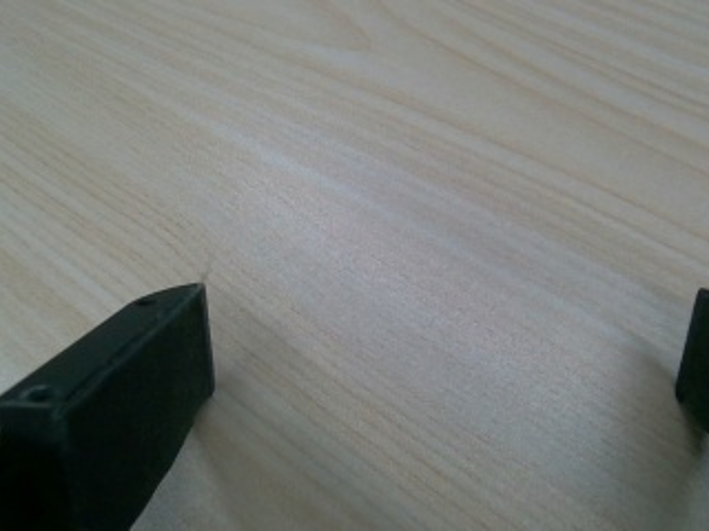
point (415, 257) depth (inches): 4.3
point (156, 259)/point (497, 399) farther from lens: point (156, 259)
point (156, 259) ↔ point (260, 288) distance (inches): 1.0
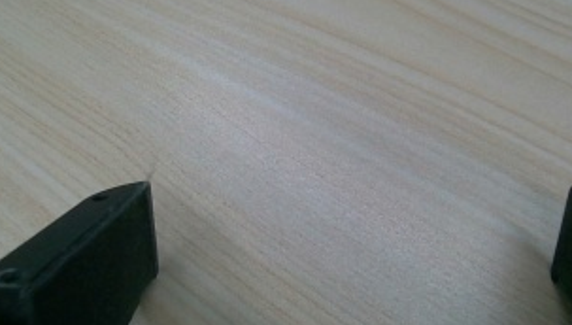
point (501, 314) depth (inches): 3.5
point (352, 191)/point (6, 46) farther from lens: point (6, 46)
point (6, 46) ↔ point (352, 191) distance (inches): 4.7
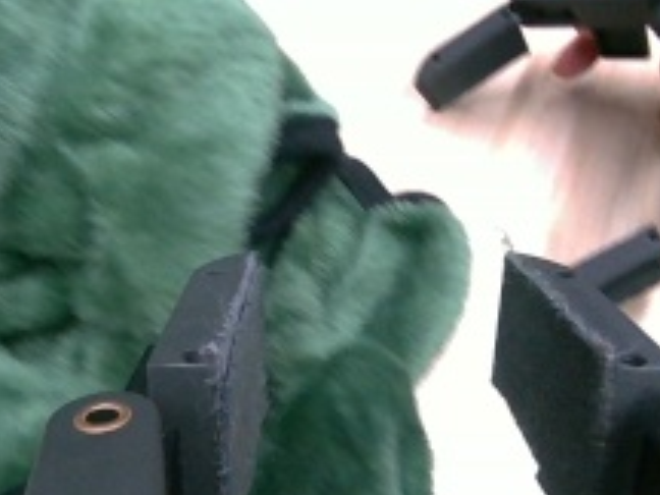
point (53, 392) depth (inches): 5.8
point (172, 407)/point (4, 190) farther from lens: point (4, 190)
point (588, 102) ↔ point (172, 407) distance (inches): 9.8
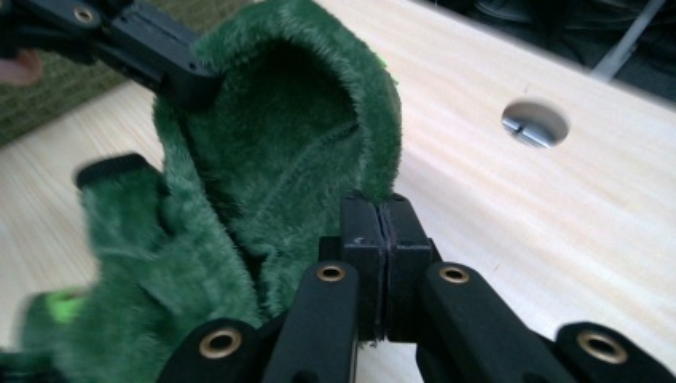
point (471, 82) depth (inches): 11.9
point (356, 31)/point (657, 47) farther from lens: point (657, 47)
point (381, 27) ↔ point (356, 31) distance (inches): 1.0
